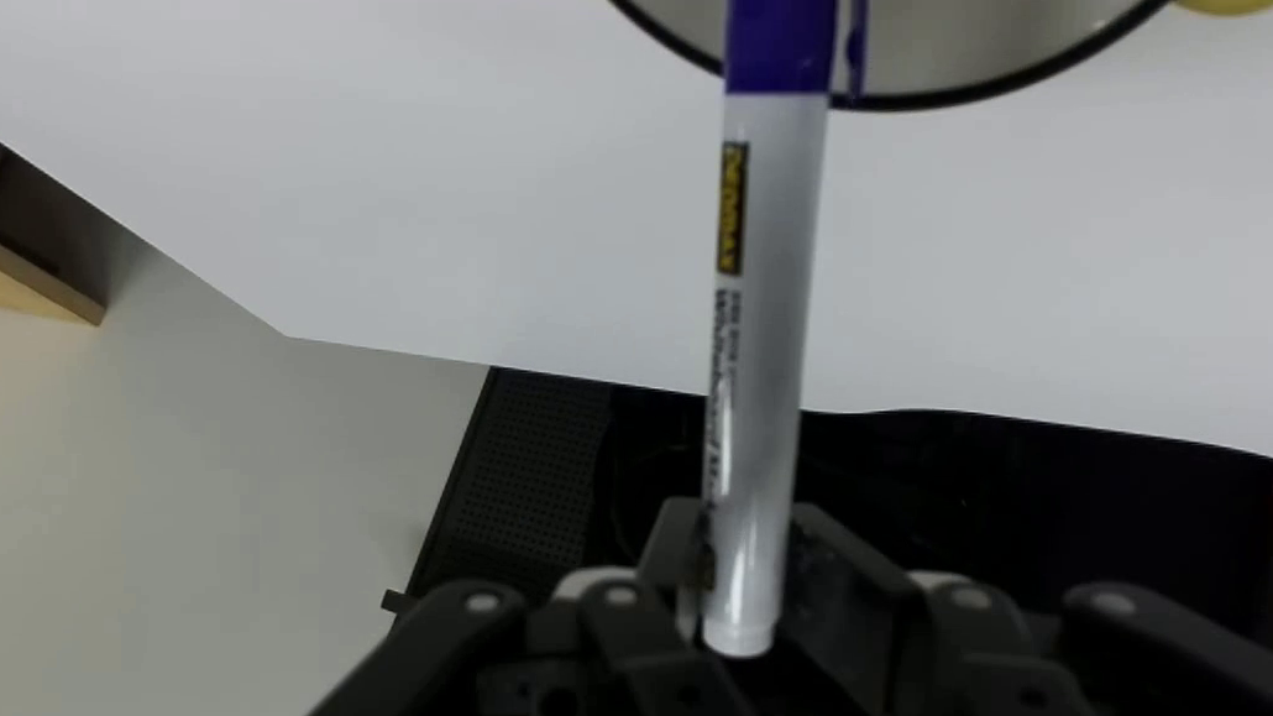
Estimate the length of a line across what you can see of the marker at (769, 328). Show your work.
Real size ~ 1.5 cm
Opposite edges: (713, 325), (805, 330)
Size in the image = sqrt((805 - 713)**2 + (330 - 325)**2) = 92 px
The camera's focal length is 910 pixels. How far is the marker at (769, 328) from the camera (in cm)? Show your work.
Distance from the camera = focal length * real size / size in the image = 910 * 1.5 / 92 = 14.8 cm
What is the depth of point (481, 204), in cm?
42.8
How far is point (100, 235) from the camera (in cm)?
138.0
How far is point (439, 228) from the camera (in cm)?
46.5
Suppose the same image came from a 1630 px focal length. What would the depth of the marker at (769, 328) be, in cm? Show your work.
Distance from the camera = focal length * real size / size in the image = 1630 * 1.5 / 92 = 26.6 cm
